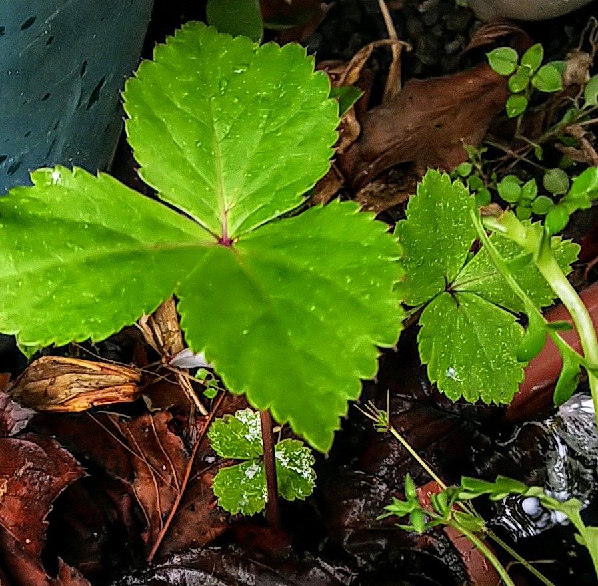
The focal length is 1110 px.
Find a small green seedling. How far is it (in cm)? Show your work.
Pixel: (467, 294)
Edge pixels: (433, 170), (495, 402)
Size in the image = √((495 − 433)² + (402 − 170)²) = 240 px
Actual size ≈ 4.9 cm
Distance from the camera = focal length × actual size ÷ size in the image = 1110 × 4.9 ÷ 240 = 22.7 cm
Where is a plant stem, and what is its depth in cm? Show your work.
Pixel: (185, 480)
Edge pixels: (150, 561), (225, 392)
Size in the image = √((225 − 150)² + (561 − 392)²) = 185 px
Actual size ≈ 4.2 cm
Distance from the camera = focal length × actual size ÷ size in the image = 1110 × 4.2 ÷ 185 = 25.2 cm
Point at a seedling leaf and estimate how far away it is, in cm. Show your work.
Pixel: (230, 126)
Edge pixels: (130, 78), (324, 174)
Size in the image = √((324 − 130)² + (174 − 78)²) = 216 px
Actual size ≈ 3.9 cm
Distance from the camera = focal length × actual size ÷ size in the image = 1110 × 3.9 ÷ 216 = 20.0 cm
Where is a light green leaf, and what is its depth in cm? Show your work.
Pixel: (297, 313)
Edge pixels: (243, 391), (367, 214)
Size in the image = √((367 − 243)² + (391 − 214)²) = 216 px
Actual size ≈ 3.6 cm
Distance from the camera = focal length × actual size ÷ size in the image = 1110 × 3.6 ÷ 216 = 18.5 cm
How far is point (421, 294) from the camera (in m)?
0.228
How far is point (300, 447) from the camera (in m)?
0.246
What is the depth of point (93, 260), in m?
0.192
